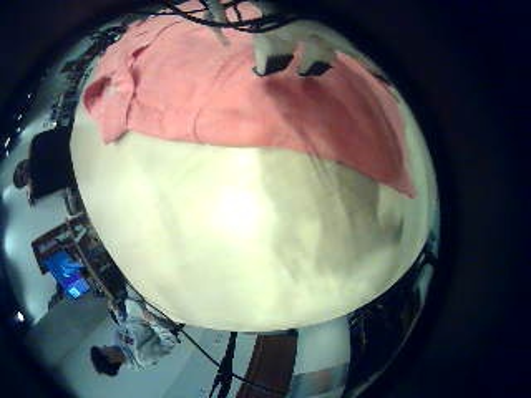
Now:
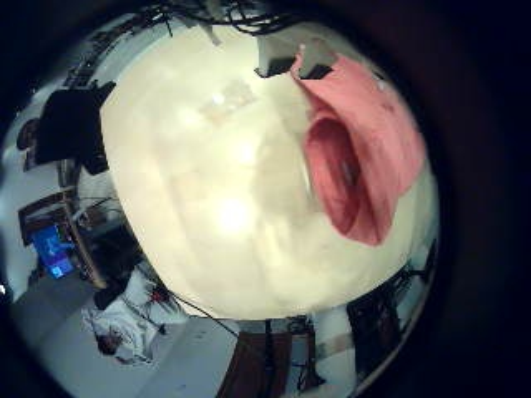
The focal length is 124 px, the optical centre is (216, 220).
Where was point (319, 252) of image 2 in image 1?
[235, 243]
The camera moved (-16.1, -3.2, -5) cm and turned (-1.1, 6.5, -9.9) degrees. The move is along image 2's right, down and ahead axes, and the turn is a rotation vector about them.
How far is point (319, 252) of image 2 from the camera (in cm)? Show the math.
In image 1: (235, 243)
Lens distortion: too large to triangulate
Estimated depth ~ 15.7 cm
